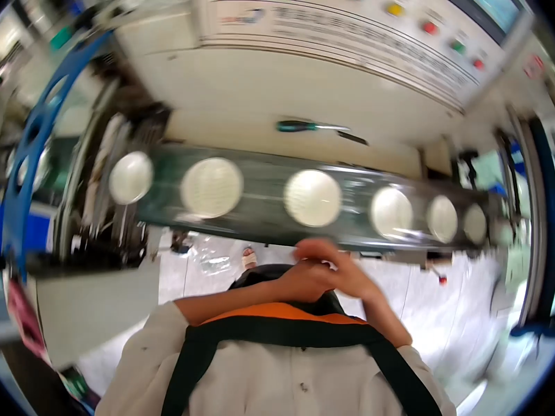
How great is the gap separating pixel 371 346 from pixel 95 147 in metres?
0.650

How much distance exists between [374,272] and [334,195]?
1.118 meters

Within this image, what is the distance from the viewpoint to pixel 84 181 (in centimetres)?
33.6

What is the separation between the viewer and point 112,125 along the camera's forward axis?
38.1 centimetres

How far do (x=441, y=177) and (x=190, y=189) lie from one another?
2.769 ft

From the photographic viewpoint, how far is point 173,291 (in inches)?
47.82

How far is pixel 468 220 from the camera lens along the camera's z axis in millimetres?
441

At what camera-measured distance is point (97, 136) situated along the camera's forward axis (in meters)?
0.356

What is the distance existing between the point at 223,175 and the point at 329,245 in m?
0.235

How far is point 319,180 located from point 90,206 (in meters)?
0.532

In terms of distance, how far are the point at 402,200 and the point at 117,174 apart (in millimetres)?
668

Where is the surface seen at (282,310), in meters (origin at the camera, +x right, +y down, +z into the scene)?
(0.008, 0.142, 0.272)

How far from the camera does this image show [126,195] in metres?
0.393

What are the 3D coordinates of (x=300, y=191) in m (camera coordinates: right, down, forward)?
(0.044, -0.032, 0.411)

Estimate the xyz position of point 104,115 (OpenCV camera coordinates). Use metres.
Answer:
(-0.424, -0.223, 0.358)

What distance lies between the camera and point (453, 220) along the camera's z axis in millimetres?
423

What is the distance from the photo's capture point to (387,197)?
437mm

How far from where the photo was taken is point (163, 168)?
655mm
